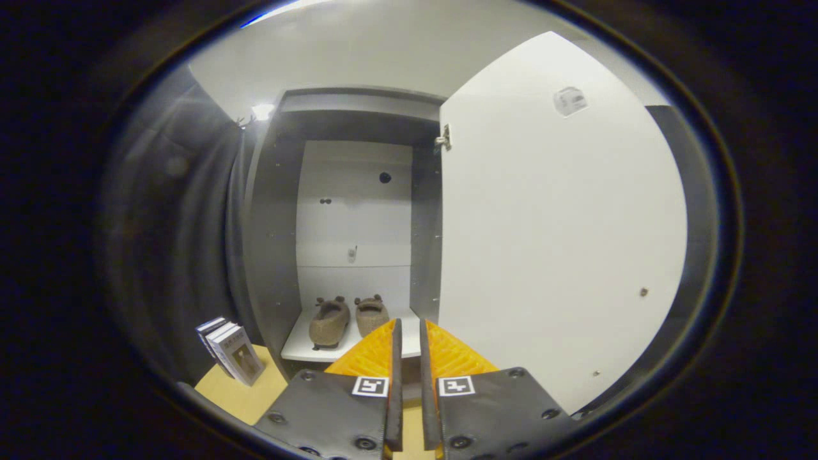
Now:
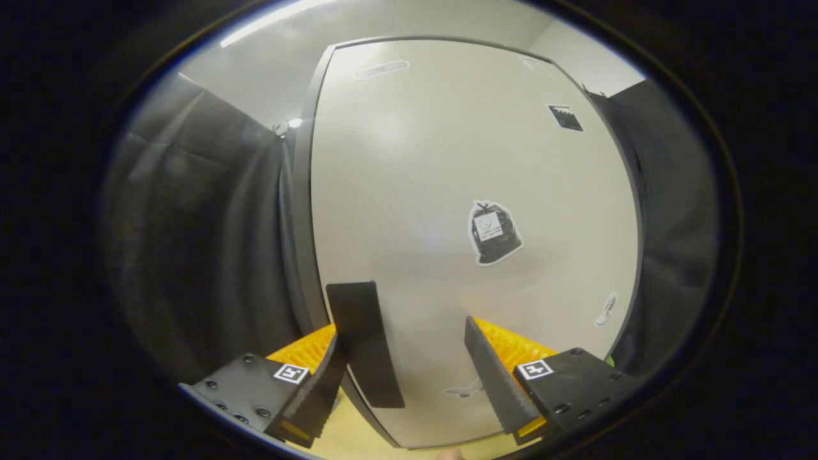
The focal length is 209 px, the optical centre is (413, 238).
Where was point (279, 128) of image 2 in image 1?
[243, 120]
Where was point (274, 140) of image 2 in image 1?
[235, 131]
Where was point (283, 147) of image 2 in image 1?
[241, 138]
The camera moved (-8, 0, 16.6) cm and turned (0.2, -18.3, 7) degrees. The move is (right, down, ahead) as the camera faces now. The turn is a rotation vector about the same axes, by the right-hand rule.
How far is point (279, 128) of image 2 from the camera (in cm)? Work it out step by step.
Same point in image 1: (243, 120)
Lens distortion: too large to triangulate
Estimated depth ≈ 82.0 cm
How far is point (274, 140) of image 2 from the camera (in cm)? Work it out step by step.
Same point in image 1: (235, 131)
Lens distortion: too large to triangulate
Estimated depth ≈ 76.4 cm
